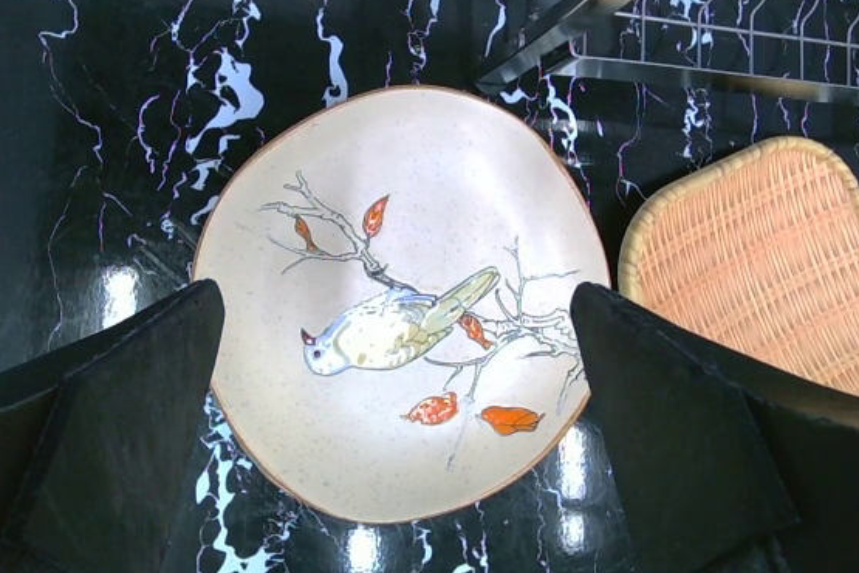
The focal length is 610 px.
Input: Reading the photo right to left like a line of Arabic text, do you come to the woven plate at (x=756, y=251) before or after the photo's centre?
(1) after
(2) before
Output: 2
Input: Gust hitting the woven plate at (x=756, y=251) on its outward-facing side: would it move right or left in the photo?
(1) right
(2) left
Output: 2
